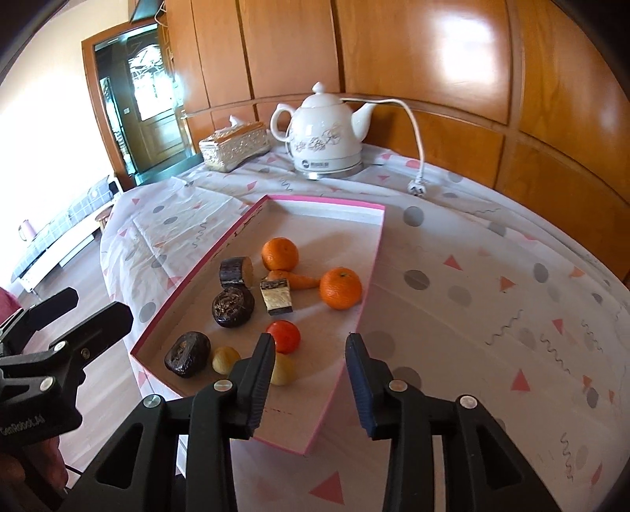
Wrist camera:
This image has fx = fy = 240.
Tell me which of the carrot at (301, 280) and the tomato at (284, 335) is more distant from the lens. The carrot is farther.
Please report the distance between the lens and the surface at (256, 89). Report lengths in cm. 62.1 centimetres or so.
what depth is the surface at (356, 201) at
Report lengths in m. It's roughly 0.321 metres from the lens.
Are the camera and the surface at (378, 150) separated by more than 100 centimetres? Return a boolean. False
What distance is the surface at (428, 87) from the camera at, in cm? Looks like 31.7 centimetres.
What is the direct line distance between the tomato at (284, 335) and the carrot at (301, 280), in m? Approximately 0.071 metres.
